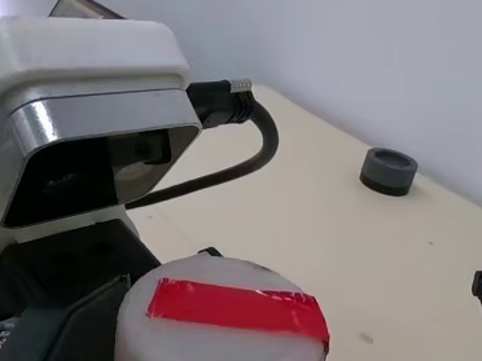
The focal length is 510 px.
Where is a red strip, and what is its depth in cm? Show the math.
Position in the image: (185, 300)
Edge pixels: (156, 291), (325, 324)
Span in pixels = √((325 - 156)² + (324 - 291)²) = 172 px
True span ≈ 3.3 cm
Depth = focal length · true span / span in pixels = 510 · 3.3 / 172 = 9.8 cm
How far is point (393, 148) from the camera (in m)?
0.691
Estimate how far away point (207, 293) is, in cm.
9.8
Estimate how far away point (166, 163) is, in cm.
13.4
